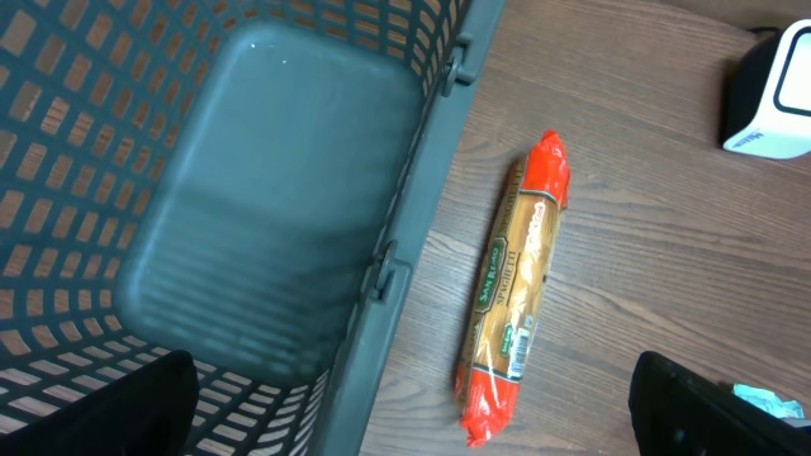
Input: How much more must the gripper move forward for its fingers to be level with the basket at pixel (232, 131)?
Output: 370 mm
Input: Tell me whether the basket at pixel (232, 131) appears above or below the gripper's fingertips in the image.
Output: above
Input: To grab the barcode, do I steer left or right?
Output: right
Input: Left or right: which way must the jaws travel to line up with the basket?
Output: left
